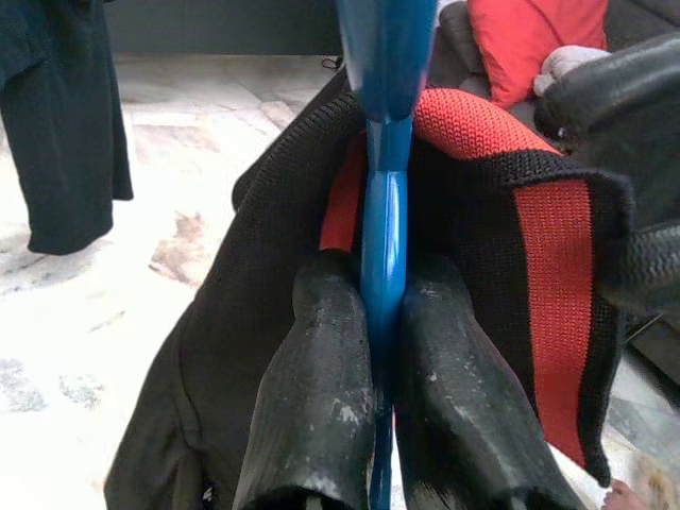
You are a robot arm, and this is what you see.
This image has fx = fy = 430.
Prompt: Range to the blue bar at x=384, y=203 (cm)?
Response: approx. 7.7 centimeters

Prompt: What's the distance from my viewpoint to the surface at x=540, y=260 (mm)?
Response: approx. 91 millimeters

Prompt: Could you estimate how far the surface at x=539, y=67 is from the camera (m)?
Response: approx. 1.238 meters

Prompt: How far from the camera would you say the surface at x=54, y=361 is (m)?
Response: approx. 0.765 meters

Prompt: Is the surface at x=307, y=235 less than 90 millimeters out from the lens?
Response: no

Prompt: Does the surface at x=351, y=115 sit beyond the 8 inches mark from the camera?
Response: no

